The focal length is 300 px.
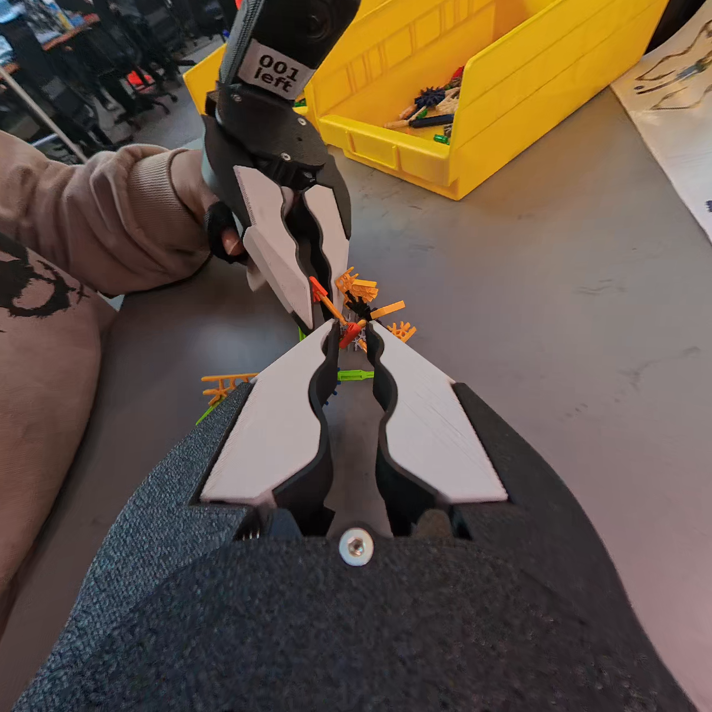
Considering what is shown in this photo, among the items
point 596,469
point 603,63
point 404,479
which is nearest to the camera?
point 404,479

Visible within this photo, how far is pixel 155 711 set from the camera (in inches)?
1.43

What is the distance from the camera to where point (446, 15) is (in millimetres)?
352

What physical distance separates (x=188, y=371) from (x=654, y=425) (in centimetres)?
31.8

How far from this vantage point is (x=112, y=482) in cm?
22.3

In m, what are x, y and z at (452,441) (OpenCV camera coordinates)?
(0.025, 0.022, 0.077)

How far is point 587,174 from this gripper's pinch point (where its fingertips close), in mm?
259

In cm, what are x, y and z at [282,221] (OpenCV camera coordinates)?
(-4.3, -7.8, 17.2)

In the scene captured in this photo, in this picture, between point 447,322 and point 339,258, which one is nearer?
point 339,258

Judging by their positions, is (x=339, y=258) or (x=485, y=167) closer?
(x=339, y=258)

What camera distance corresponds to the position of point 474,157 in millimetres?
249

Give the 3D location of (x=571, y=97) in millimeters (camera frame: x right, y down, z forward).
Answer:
(200, -240, 277)

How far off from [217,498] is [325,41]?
0.223 metres

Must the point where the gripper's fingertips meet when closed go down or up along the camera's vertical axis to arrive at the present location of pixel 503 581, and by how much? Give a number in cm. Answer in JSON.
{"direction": "down", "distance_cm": 5.0}

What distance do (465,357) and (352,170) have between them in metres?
0.288

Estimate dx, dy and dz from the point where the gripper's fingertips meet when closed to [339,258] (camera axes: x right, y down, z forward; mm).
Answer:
(-10, -48, 37)

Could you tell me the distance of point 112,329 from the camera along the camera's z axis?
0.327 meters

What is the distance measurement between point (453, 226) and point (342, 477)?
22.7 centimetres

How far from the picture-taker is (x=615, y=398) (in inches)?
6.32

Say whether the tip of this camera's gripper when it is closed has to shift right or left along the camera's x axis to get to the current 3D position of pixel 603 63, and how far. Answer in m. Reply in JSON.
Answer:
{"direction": "right", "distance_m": 0.226}

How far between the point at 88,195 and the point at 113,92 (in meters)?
4.809

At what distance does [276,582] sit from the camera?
47 millimetres

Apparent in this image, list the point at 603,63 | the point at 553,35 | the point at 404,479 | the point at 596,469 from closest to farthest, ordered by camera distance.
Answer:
the point at 404,479, the point at 596,469, the point at 553,35, the point at 603,63

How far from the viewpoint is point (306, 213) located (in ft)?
0.626

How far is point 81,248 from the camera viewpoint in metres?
0.290

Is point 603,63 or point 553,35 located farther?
point 603,63

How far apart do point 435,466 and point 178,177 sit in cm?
31.1
